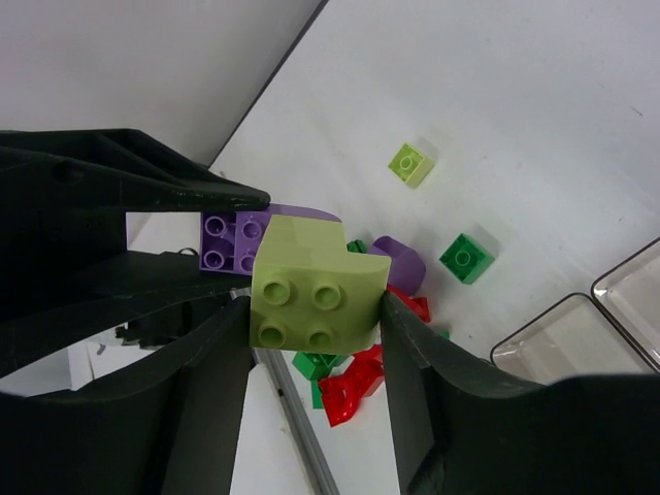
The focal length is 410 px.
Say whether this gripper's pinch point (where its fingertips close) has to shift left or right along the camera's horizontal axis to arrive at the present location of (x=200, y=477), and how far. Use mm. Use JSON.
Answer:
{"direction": "left", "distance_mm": 22}

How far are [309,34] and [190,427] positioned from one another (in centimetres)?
58.7

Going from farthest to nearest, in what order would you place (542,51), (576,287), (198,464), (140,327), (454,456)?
1. (140,327)
2. (542,51)
3. (576,287)
4. (198,464)
5. (454,456)

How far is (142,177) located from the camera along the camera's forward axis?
0.157m

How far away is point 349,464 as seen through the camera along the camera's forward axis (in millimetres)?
423

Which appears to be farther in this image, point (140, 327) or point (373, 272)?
point (140, 327)

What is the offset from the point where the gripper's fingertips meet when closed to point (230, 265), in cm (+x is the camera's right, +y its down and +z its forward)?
(-4.2, -1.2, 4.3)

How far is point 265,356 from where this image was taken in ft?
1.733

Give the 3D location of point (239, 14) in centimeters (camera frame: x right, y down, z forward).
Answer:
(-13.7, -34.9, 59.9)

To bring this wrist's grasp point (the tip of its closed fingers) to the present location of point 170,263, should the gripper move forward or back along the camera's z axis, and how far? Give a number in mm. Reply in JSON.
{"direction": "forward", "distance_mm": 51}

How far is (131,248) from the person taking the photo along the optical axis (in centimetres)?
84.4

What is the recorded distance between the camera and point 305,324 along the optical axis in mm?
134

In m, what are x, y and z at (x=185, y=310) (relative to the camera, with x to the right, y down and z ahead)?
(-0.186, 0.077, 0.514)

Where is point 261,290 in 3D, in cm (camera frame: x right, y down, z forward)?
(-2.2, 1.2, 12.8)

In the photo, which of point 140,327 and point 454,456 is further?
point 140,327

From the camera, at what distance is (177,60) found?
0.611 metres

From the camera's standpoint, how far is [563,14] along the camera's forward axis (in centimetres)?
34.2

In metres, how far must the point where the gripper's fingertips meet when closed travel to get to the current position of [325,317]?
0.016

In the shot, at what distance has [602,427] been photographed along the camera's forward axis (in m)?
0.031

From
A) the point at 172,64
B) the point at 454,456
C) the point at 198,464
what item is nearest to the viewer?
the point at 454,456

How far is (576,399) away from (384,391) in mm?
397

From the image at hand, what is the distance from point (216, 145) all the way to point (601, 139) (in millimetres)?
631

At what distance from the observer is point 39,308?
0.498 feet

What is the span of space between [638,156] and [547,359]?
16.5 centimetres

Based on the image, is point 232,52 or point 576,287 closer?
point 576,287

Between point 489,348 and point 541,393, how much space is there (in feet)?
1.105

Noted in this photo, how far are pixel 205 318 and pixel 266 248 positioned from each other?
1.421 feet
